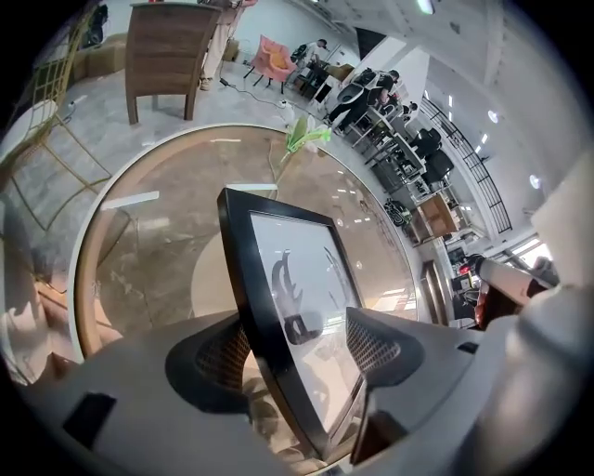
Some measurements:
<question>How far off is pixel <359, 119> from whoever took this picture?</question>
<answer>2.25 m</answer>
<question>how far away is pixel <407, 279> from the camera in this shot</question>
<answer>0.34 m</answer>
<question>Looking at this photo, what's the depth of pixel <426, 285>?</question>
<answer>1.56 m</answer>
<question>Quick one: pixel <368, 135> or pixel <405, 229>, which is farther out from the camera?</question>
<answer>pixel <368, 135></answer>
